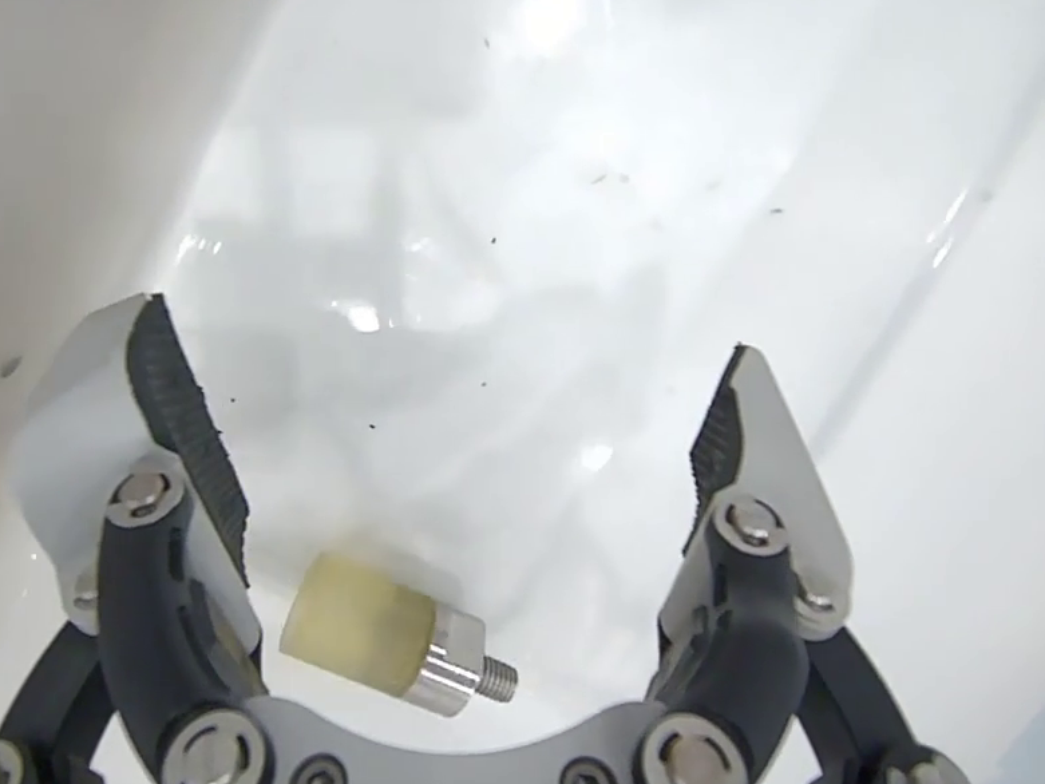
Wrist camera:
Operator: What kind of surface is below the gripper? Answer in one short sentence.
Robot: It is a smooth, glossy white surface with a few dark specks on it.
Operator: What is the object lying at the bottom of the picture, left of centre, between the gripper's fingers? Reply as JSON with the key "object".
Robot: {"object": "yellowish cylinder with a silver metal end and a threaded stud"}
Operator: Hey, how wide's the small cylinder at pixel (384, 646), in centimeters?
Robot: roughly 2.6 centimeters
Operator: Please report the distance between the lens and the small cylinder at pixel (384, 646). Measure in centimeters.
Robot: roughly 15.7 centimeters
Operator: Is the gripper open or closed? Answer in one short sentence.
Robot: The gripper is open.
